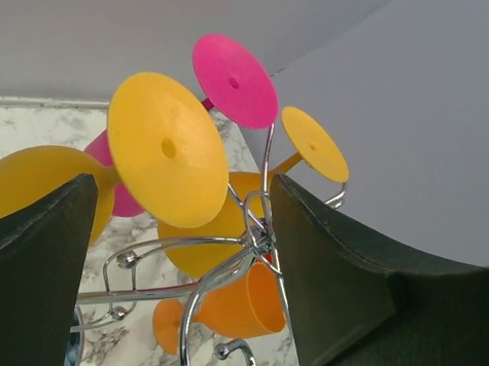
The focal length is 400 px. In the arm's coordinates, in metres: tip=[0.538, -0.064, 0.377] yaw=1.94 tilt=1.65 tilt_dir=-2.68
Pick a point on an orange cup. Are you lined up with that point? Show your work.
Orange cup: at (242, 310)
Going straight down, the gripper lands at: (145, 205)
Gap right in the image ≈ 0.296 m
Gap up in the image ≈ 0.102 m, ignoring height (the point only appears below the landing spot because of the viewpoint)
Image right, in the arm's axes = (cos(yaw), sin(yaw)) = (cos(1.94), sin(1.94)) = (-0.361, 0.933)
Image up, in the arm's axes = (-sin(yaw), cos(yaw)) = (-0.933, -0.361)
Move = gap right × image right + gap up × image up = 0.296 × (-0.361, 0.933) + 0.102 × (-0.933, -0.361) = (-0.202, 0.239) m
New position = tip + move = (0.538, -0.064) + (-0.202, 0.239) = (0.336, 0.175) m
Length of the move = √((-0.202)² + 0.239²) = 0.313 m
Lined up (within 0.02 m)? 0.313 ≥ 0.02, so no
